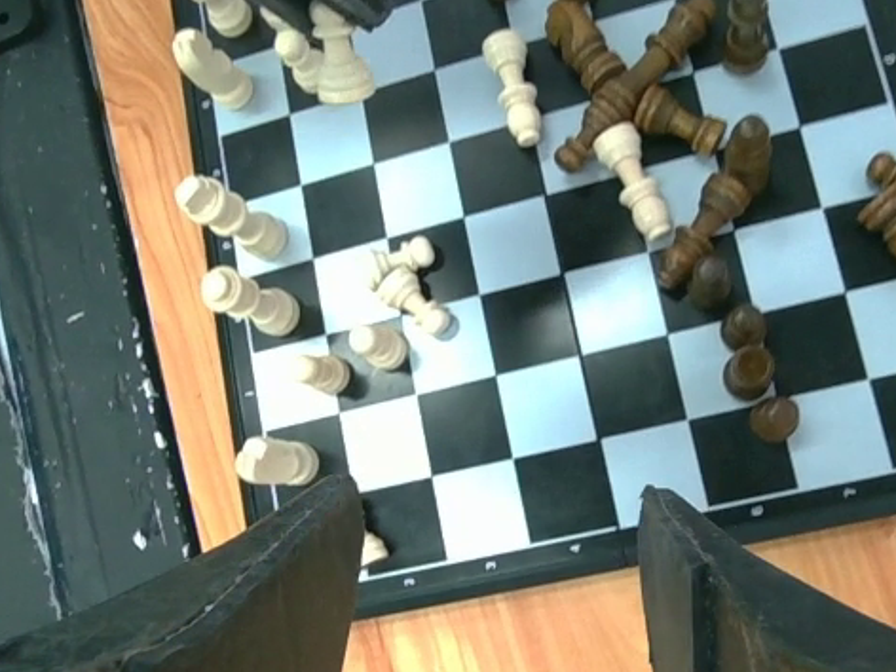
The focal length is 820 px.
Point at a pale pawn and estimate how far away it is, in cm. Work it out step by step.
Pixel: (500, 46)
Edges: (498, 30), (536, 144)
Span in pixels = sqrt((536 - 498)^2 + (144 - 30)^2) = 120 px
True span ≈ 4.5 cm
Distance from the camera = focal length * true span / span in pixels = 820 * 4.5 / 120 = 30.8 cm
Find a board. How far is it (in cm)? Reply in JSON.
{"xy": [500, 445], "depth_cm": 30.2}
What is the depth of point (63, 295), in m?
0.365
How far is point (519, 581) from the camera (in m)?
0.296
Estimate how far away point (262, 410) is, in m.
0.321
